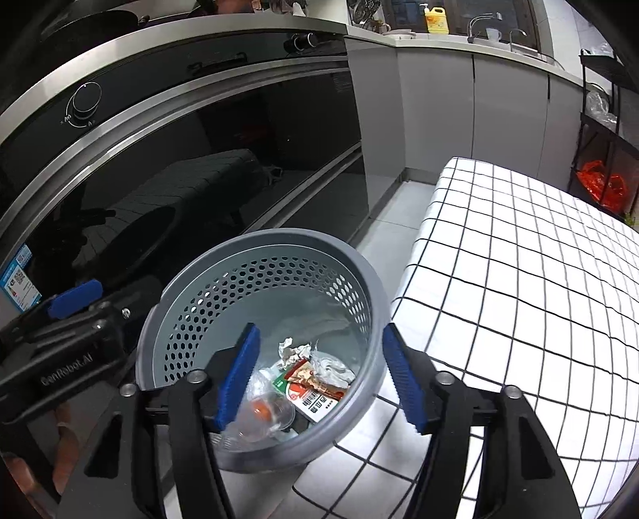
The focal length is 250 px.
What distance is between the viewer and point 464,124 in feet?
2.711

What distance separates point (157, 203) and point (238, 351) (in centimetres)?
30.8

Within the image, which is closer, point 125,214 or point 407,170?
point 125,214

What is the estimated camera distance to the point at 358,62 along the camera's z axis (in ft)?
1.807

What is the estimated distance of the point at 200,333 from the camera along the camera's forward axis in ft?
1.006

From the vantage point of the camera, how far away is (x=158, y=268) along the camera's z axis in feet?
1.035

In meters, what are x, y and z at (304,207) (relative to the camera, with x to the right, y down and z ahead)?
(-0.040, -0.157, 0.575)

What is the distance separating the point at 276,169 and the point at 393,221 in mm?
673

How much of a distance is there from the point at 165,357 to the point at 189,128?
1.045 feet

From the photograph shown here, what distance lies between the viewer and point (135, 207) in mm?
257

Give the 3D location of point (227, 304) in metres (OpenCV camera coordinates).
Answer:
(-0.135, 0.047, 0.337)

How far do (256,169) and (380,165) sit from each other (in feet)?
2.098

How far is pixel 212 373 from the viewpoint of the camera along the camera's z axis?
78 mm

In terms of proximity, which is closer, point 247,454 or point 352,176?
point 247,454

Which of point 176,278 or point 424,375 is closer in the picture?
point 424,375

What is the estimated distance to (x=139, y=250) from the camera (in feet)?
0.922

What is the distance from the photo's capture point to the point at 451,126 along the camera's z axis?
0.872 meters

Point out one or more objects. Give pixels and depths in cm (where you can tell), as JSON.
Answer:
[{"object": "clear plastic cup", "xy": [266, 415]}, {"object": "grey bin", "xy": [356, 258], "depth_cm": 23.5}, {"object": "crumpled paper", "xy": [293, 351], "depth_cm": 42.4}, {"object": "black oven door", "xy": [199, 167], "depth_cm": 32.3}, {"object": "white checked cloth", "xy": [519, 279], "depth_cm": 20.3}]
